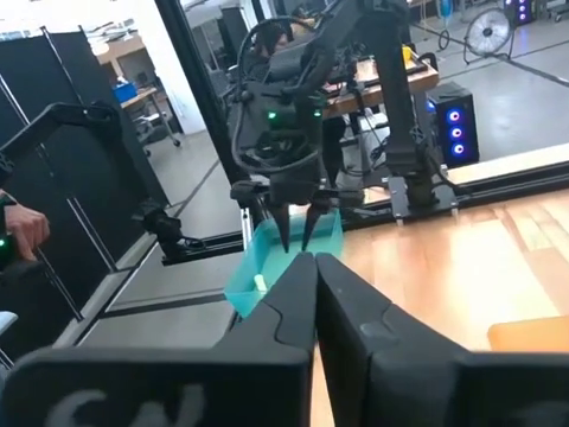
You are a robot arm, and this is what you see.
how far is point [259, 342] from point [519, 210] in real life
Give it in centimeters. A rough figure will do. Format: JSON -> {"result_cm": 78}
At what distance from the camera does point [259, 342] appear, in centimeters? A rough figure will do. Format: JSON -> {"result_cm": 6}
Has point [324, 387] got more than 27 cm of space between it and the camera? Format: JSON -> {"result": true}
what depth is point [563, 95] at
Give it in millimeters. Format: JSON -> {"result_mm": 3313}
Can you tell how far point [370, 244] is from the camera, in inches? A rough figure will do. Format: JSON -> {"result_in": 31}
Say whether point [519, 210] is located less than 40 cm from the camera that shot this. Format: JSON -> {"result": false}
